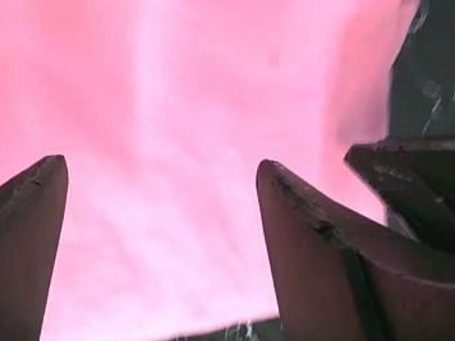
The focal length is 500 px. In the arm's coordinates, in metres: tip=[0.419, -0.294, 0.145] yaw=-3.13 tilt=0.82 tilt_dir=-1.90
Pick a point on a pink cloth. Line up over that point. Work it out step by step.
Pink cloth: at (170, 73)
Going straight down, the gripper lands at: (89, 125)
Error right in the image ~ 0.042 m
Error up in the image ~ 0.027 m
Image right, in the arm's axes = (cos(yaw), sin(yaw)) = (cos(-3.13), sin(-3.13)) = (-1.000, -0.012)
Image up, in the arm's axes = (-sin(yaw), cos(yaw)) = (0.012, -1.000)
Move = error right * image right + error up * image up = 0.042 * (-1.000, -0.012) + 0.027 * (0.012, -1.000) = (-0.042, -0.028) m
Goal = tip + move = (0.419, -0.294) + (-0.042, -0.028) = (0.377, -0.322) m
Distance to move = sqrt((-0.042)**2 + (-0.028)**2) = 0.050 m
Lined up before the move (within 0.02 m)? 0.050 >= 0.02, so no
